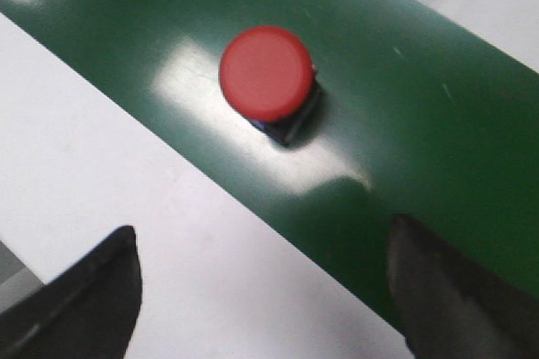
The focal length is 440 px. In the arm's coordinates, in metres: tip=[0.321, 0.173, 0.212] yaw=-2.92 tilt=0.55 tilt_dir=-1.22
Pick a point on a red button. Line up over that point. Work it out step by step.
Red button: pixel (266, 70)
Going straight down, the gripper lands at: (289, 236)
Offset right in the image ≈ -0.002 m
Offset up in the image ≈ 0.061 m
Image right, in the arm's axes = (cos(yaw), sin(yaw)) = (cos(-2.92), sin(-2.92)) = (-0.976, -0.220)
Image up, in the arm's axes = (-sin(yaw), cos(yaw)) = (0.220, -0.976)
Move = offset right · image right + offset up · image up = -0.002 · (-0.976, -0.220) + 0.061 · (0.220, -0.976) = (0.015, -0.059) m
Goal = tip + move = (0.321, 0.173) + (0.015, -0.059) = (0.336, 0.114) m
Distance to move = √(0.015² + (-0.059)²) = 0.061 m
Lined up before the move (within 0.02 m)? 0.061 ≥ 0.02, so no
